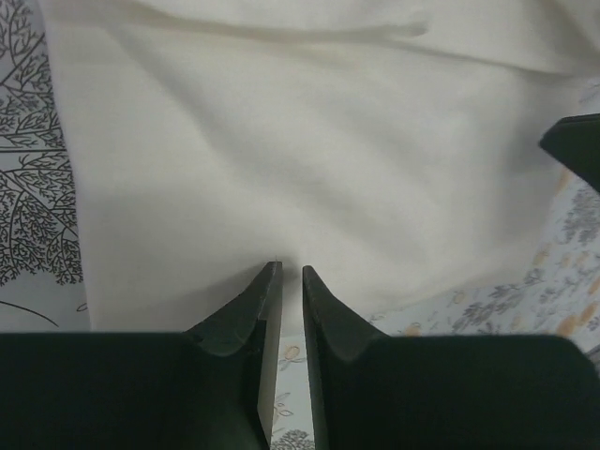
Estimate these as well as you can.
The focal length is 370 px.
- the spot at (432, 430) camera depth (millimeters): 28
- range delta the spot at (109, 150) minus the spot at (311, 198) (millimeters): -35
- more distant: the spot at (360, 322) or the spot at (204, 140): spot at (204, 140)
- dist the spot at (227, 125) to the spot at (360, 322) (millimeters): 80
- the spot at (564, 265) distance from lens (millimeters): 318
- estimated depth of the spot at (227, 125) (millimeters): 127
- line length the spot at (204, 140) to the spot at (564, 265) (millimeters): 336
